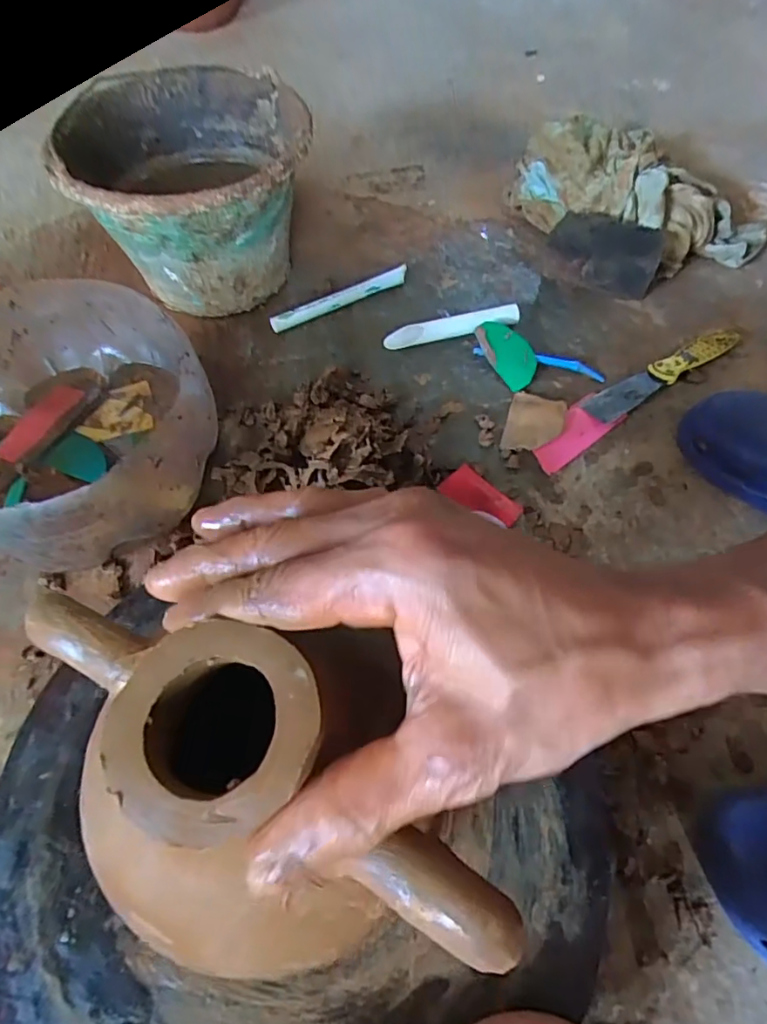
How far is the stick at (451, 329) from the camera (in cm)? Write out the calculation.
Opposite edges: (383, 341), (519, 313)
Actual size ≈ 15.5 cm
Size in the image = √((519 − 383)² + (341 − 313)²) = 139 px
Focal length ≈ 570 px
Depth = focal length × actual size ÷ size in the image = 570 × 15.5 ÷ 139 = 63.6 cm
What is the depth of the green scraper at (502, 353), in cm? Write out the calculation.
Opposite edges: (482, 324), (529, 386)
Actual size ≈ 8.3 cm
Size in the image = √((529 − 482)² + (386 − 324)²) = 78 px
Depth = focal length × actual size ÷ size in the image = 570 × 8.3 ÷ 78 = 60.7 cm
